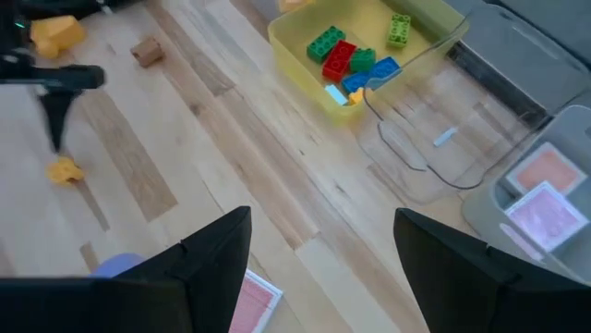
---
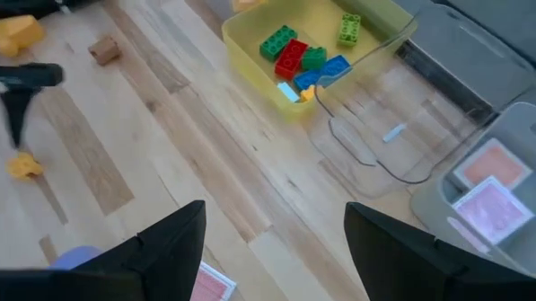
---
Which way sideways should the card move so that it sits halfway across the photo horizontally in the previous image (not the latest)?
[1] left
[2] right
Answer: [1] left
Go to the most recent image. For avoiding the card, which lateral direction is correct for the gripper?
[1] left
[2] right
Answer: [1] left
